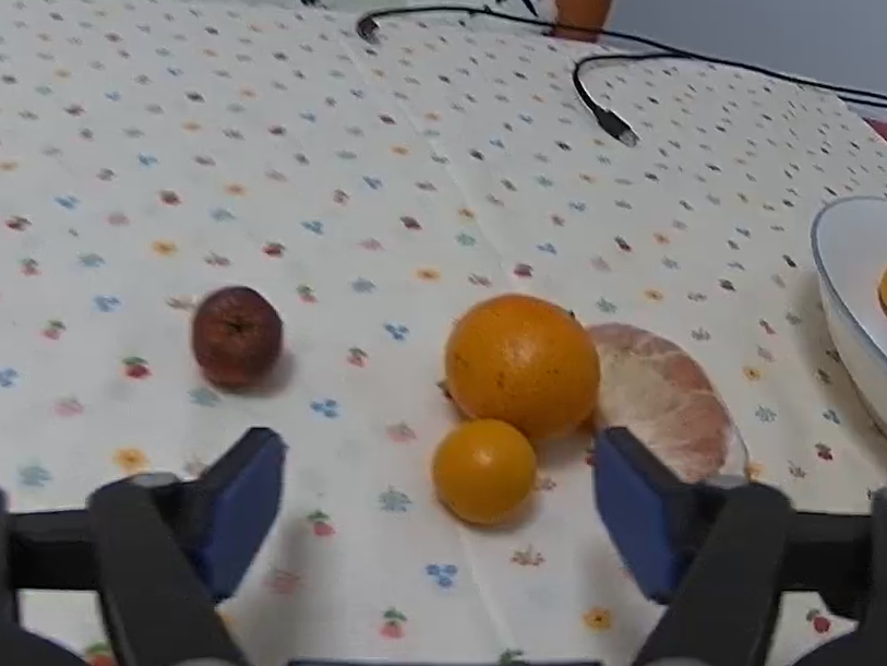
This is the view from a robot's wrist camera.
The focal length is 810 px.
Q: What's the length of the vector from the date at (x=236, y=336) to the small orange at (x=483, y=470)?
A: Roughly 7.2 cm in a straight line.
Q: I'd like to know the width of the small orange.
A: roughly 2.6 cm
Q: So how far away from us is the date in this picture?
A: It's 20.5 cm away.
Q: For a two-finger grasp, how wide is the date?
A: That'd be about 2.5 cm.
